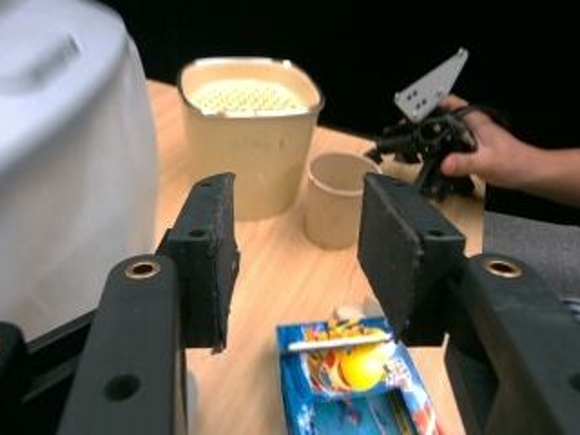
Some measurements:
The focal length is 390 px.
Query: Estimate depth: the spot at pixel column 437, row 180.
Result: 43.1 cm.
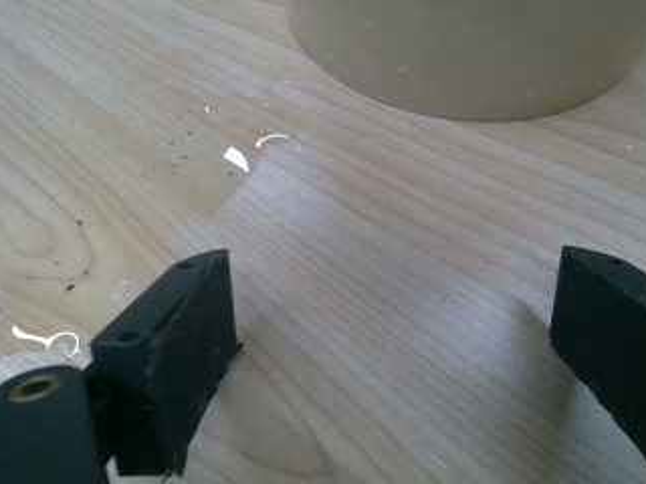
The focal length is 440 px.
Query: Estimate depth: the spot at pixel column 426, row 382.
Result: 9.7 cm.
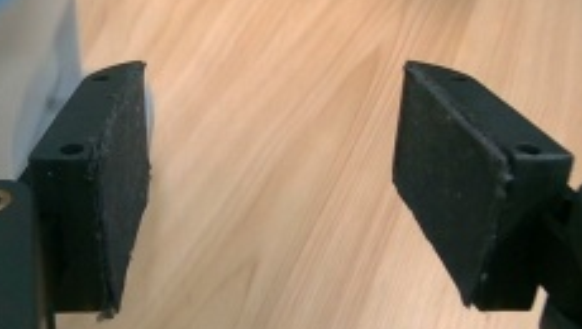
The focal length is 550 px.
Query: Estimate depth: the spot at pixel column 239, row 142.
Result: 24.2 cm.
